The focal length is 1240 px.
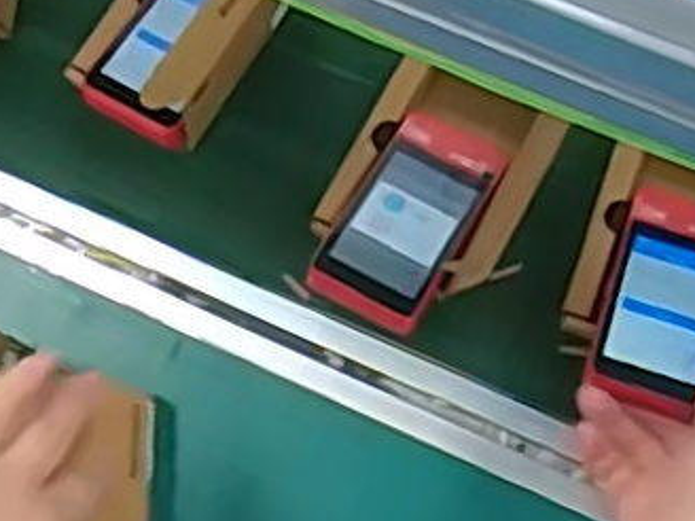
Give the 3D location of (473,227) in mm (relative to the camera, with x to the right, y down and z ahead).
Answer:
(67, -17, 653)

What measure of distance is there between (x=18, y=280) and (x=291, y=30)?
0.210 metres

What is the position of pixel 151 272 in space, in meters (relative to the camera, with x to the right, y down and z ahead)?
(-0.111, 0.006, 0.708)

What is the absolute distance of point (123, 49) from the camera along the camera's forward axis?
686 millimetres

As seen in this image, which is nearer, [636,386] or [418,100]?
[636,386]

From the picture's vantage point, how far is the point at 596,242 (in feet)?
2.158

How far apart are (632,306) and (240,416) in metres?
0.213

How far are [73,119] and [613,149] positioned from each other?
308 mm

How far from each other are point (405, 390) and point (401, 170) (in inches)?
4.73

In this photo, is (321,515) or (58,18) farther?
(58,18)

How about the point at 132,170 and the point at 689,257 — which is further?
the point at 132,170

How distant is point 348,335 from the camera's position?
67.9 cm

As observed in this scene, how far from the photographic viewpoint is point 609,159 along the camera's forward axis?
0.669 meters

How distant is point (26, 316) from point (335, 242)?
0.582 ft

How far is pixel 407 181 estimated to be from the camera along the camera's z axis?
0.665 m

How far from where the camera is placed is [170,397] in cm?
67.0

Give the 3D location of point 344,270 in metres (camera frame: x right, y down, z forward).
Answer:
(-0.001, 0.005, 0.639)

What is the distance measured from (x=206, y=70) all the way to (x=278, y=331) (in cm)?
15.6

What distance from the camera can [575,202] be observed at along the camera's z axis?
67.2cm

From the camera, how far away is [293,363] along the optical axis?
67.2cm

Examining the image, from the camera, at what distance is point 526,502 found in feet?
2.065
